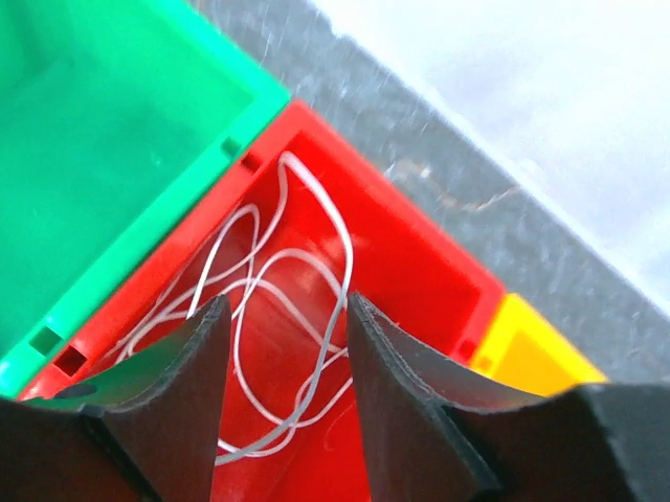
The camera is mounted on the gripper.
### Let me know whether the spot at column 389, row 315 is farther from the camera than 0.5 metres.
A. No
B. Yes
A.

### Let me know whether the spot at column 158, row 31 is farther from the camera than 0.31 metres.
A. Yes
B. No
B.

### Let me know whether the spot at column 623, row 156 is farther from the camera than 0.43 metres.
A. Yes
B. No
B.

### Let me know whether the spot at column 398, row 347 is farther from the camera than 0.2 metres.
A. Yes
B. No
B.

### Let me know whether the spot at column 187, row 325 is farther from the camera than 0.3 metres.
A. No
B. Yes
A.

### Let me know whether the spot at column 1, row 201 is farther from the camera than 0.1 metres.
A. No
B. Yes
B.

